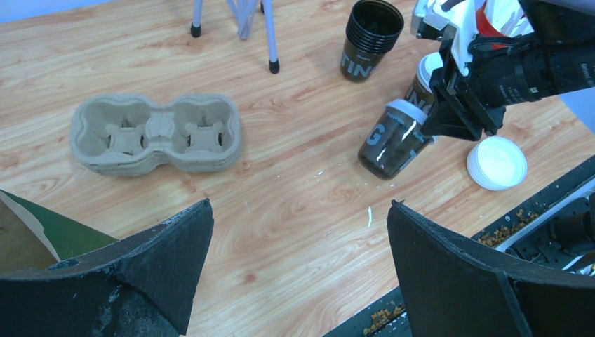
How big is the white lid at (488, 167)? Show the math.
Physical size: about 9.9 cm
Endpoints: (471, 176), (521, 151)
Size in pixels = sqrt((521 - 471)^2 + (176 - 151)^2) = 56 px
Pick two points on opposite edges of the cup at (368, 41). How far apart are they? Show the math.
Physical size: about 7.8 cm
Endpoints: (346, 30), (388, 51)
Size in pixels = sqrt((388 - 346)^2 + (51 - 30)^2) = 47 px
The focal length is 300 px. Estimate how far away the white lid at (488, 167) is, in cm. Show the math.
Depth = focal length * physical size / size in pixels = 300 * 9.9 / 56 = 53.0 cm
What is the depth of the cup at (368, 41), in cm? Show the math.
Depth = focal length * physical size / size in pixels = 300 * 7.8 / 47 = 49.8 cm
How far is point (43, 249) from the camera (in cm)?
25.5
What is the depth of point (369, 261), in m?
0.46
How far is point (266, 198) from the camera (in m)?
0.48
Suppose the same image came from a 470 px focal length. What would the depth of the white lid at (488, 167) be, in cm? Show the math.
Depth = focal length * physical size / size in pixels = 470 * 9.9 / 56 = 83.1 cm
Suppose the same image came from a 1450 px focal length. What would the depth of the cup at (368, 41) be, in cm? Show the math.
Depth = focal length * physical size / size in pixels = 1450 * 7.8 / 47 = 240.6 cm
